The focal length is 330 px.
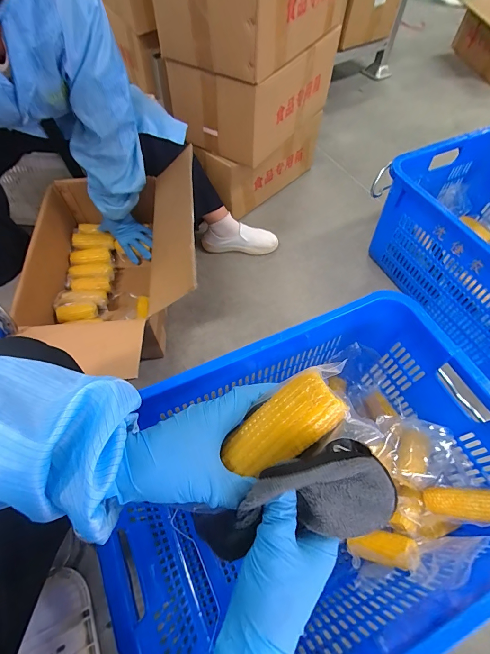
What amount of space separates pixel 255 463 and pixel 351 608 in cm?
46.0

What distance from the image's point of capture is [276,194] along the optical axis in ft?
4.120

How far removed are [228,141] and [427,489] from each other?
0.966 metres

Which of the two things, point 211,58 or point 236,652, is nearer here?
point 236,652

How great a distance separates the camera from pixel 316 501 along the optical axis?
229 millimetres

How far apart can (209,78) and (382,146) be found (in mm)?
914

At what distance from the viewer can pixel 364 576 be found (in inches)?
22.91

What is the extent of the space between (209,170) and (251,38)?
39.6 cm

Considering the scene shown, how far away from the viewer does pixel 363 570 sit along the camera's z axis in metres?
0.592

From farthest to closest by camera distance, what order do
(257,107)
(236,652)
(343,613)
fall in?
(257,107) → (343,613) → (236,652)

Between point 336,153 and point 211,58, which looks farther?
point 336,153

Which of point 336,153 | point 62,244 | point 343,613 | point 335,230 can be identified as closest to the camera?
point 343,613

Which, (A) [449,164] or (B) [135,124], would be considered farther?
(A) [449,164]

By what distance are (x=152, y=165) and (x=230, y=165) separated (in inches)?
9.51

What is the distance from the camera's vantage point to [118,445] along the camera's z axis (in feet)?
0.751

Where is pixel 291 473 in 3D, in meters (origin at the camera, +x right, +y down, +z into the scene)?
(0.031, 0.099, 0.223)

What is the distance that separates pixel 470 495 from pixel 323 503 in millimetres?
468

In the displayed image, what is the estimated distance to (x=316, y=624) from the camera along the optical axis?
52.4 centimetres

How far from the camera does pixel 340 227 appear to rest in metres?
1.164

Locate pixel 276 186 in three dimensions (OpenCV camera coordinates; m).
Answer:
(0.113, -0.515, 1.223)

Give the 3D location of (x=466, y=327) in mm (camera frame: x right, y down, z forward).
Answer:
(549, 1, 841)

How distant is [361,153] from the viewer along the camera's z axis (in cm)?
141.4

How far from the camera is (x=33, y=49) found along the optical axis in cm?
58.2
